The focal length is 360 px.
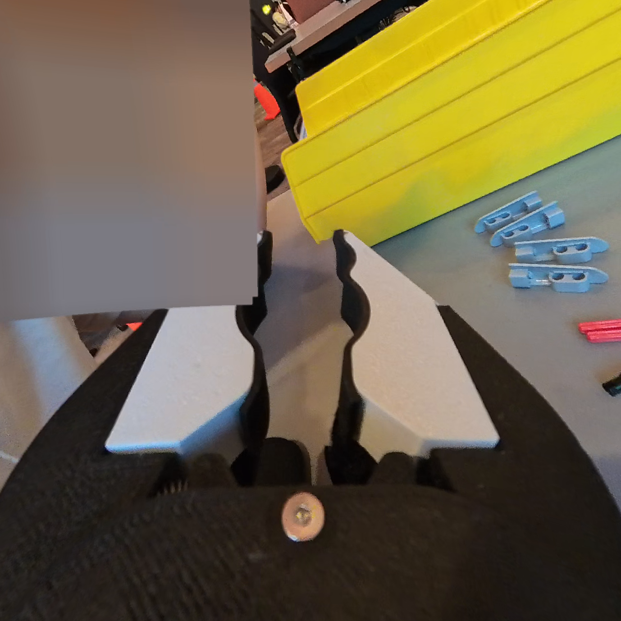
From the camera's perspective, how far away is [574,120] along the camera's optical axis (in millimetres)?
205

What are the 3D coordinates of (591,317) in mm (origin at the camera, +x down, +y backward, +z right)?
(1, -161, 124)

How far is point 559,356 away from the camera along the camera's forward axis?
158 millimetres

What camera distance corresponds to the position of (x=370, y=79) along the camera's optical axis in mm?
353

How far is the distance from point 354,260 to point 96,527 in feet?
0.28

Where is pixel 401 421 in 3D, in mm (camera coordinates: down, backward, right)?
(19, -70, 17)

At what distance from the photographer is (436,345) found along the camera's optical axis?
8.4cm

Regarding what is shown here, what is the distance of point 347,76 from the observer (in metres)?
0.35

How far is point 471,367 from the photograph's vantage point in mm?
80

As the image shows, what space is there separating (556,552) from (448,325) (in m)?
0.05

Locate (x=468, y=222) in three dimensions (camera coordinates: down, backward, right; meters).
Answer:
(-0.062, -0.239, 0.109)

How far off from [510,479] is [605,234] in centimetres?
18.2

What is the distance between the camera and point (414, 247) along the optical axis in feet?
0.83

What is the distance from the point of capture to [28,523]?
58 mm

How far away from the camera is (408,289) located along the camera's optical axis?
100mm

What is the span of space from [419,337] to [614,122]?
23.6 centimetres

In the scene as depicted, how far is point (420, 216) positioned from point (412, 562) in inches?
9.38

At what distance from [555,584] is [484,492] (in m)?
0.01
